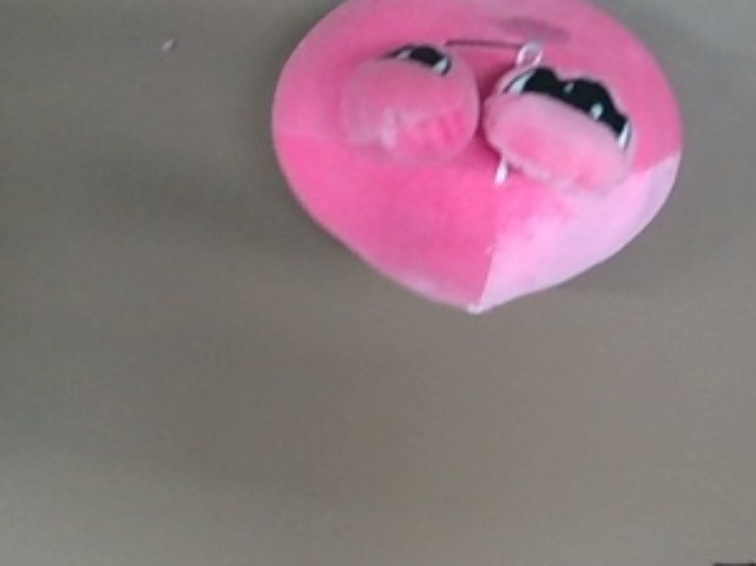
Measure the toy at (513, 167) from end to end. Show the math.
Physical size ≈ 16.2 cm
Edges: (347, 1), (604, 258)
Apparent size = sqrt((604 - 347)^2 + (258 - 1)^2) = 363 px
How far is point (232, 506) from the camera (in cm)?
60.4
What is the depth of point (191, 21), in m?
0.52
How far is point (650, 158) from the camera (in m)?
0.42
